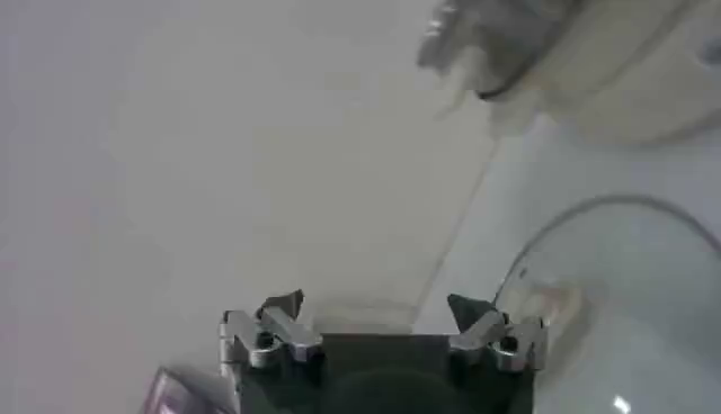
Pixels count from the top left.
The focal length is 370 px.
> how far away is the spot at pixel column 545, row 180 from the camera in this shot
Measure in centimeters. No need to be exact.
roughly 48 centimeters
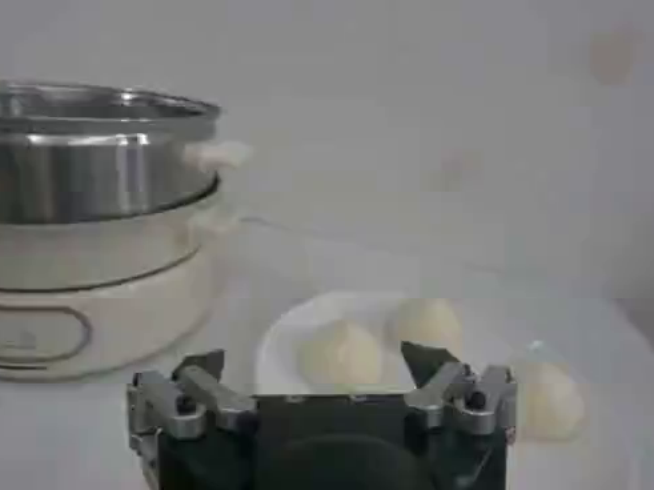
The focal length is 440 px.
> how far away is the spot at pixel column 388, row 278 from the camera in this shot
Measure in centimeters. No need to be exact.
roughly 62 centimeters
